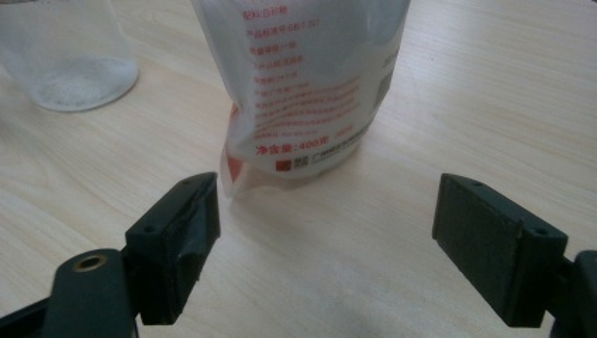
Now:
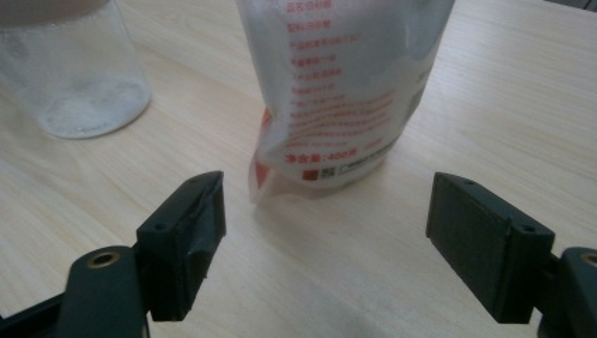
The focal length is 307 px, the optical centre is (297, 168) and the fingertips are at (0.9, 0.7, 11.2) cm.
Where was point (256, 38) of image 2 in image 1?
[213, 28]
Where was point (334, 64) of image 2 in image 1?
[295, 51]
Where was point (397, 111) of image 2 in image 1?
[366, 97]
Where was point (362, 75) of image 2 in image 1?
[325, 61]
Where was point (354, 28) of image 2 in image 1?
[311, 14]
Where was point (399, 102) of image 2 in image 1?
[366, 87]
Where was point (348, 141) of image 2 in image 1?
[318, 129]
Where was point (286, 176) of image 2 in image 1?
[259, 168]
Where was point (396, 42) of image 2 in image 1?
[357, 27]
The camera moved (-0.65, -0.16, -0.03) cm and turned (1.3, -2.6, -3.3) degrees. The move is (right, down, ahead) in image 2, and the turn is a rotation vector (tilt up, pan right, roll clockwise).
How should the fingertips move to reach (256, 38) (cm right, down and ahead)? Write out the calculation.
Match in image 1: (213, 28)
Lens distortion: small
With the camera's turn undone = (213, 28) rotated by (-1.3, 2.6, 3.3) degrees = (236, 34)
Disparity in x = 236 − 256 = -20 px
Pixels from centre = 236 − 297 = -61 px
Depth = (focal length × move right − pixels from centre × move ahead) ÷ disparity = (307 × (-0.65) − (-61) × (-0.03)) ÷ (-20) = (-199.55 − 1.83) ÷ (-20) = -201.38 ÷ (-20) = 10.1 cm
Right of the camera = (x − centre x) × depth ÷ focal length = (256 − 297) × 10.1 ÷ 307 = -1.3 cm
Down from the camera = (y − centre y) × depth ÷ focal length = (38 − 168) × 10.1 ÷ 307 = -4.3 cm
Offset = (right, down, depth) − fingertips = (-1.3, -4.3, 10.1) − (0.9, 0.7, 11.2) = (-2.2, -5.0, -1.1) cm
Between the fingers? no
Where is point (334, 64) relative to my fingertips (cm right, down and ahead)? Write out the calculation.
Match in image 1: (295, 51)
Lens distortion: small
With the camera's turn undone = (295, 51) rotated by (-1.3, 2.6, 3.3) degrees = (315, 59)
Disparity in x = 315 − 334 = -19 px
Pixels from centre = 315 − 297 = 18 px
Depth = (focal length × move right − pixels from centre × move ahead) ÷ disparity = (307 × (-0.65) − 18 × (-0.03)) ÷ (-19) = (-199.55 − (-0.54)) ÷ (-19) = -199.01 ÷ (-19) = 10.5 cm
Right of the camera = (x − centre x) × depth ÷ focal length = (334 − 297) × 10.5 ÷ 307 = 1.3 cm
Down from the camera = (y − centre y) × depth ÷ focal length = (64 − 168) × 10.5 ÷ 307 = -3.6 cm
Offset = (right, down, depth) − fingertips = (1.3, -3.6, 10.5) − (0.9, 0.7, 11.2) = (0.4, -4.3, -0.7) cm
Between the fingers? no
